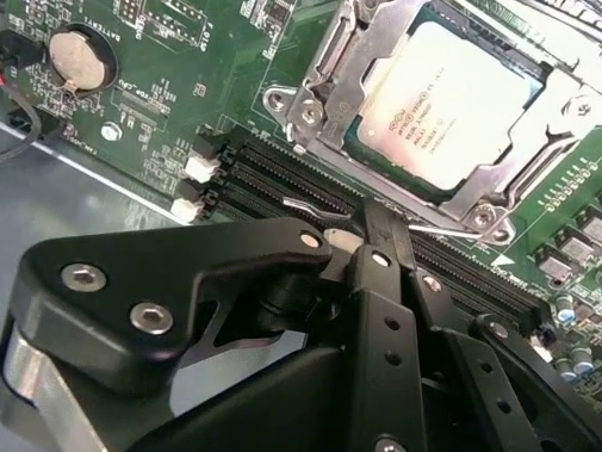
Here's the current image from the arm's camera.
The camera is separated from the coin battery by 16.0 centimeters.
Edge to edge, the cpu spans 4.5 centimeters.
The segment joining the cpu at pixel (452, 104) and the coin battery at pixel (78, 57) has a length of 12.7 centimeters.
From the lens, the cpu is about 14.3 centimeters away.
